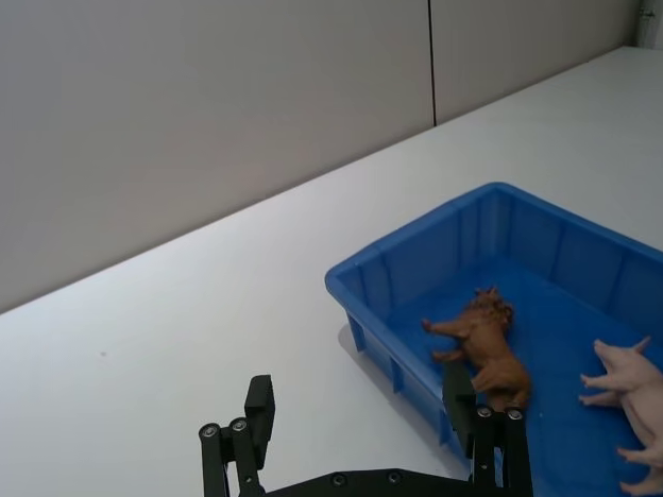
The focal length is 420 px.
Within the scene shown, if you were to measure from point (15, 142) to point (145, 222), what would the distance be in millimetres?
136

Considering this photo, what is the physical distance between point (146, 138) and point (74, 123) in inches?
2.45

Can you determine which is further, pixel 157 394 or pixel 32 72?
pixel 32 72

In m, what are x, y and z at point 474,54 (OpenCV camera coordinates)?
(0.203, -0.276, 0.587)

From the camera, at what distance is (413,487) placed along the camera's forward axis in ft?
0.391

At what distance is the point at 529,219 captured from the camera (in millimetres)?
321

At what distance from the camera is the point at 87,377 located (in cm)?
33.8

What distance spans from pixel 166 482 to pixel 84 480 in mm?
57

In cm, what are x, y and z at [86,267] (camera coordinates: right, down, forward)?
(-26.3, 2.0, 44.9)

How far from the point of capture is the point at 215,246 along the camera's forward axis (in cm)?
45.3

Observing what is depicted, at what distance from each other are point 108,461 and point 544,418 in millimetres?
283

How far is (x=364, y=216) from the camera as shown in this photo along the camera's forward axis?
45.6cm

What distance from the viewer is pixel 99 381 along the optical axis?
33.4cm

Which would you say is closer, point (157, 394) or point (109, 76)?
point (157, 394)

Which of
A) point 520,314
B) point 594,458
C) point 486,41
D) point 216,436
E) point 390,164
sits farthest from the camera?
point 486,41

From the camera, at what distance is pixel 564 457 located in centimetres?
23.6

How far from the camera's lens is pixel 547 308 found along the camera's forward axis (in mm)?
316

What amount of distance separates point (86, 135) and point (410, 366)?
364 millimetres

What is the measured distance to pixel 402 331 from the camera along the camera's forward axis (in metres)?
0.320

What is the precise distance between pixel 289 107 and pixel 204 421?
1.139 ft

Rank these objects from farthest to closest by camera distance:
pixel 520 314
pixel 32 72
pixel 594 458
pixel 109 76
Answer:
pixel 109 76
pixel 32 72
pixel 520 314
pixel 594 458

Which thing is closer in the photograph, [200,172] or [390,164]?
[200,172]

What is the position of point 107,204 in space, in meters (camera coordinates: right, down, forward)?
(-0.231, -0.046, 0.432)
